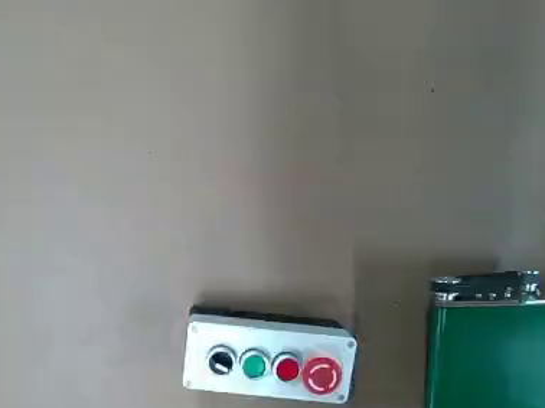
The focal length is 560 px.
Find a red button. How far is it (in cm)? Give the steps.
Position in the image: (323, 374)
Edge pixels: (303, 376), (340, 376)
Size in the image = 340 - 303 = 37 px
Actual size ≈ 3.7 cm
Depth = focal length · actual size / size in the image = 560 · 3.7 / 37 = 56.0 cm
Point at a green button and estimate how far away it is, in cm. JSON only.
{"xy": [255, 364], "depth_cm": 55.5}
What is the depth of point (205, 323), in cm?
56.0
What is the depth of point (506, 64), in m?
0.569
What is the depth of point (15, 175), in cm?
59.2
